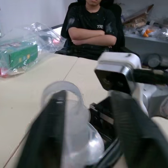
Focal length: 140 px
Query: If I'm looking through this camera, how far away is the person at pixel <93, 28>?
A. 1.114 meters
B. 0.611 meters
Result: A
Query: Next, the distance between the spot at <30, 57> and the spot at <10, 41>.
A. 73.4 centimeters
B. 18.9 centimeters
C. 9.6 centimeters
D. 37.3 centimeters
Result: C
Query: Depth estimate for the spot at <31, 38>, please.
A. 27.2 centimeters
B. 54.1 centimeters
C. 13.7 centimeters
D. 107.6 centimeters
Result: B
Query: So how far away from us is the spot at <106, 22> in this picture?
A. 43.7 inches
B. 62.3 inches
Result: A
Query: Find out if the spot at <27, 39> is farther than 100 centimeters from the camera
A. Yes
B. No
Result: B
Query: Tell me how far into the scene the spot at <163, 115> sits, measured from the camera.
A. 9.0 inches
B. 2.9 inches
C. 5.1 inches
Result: A
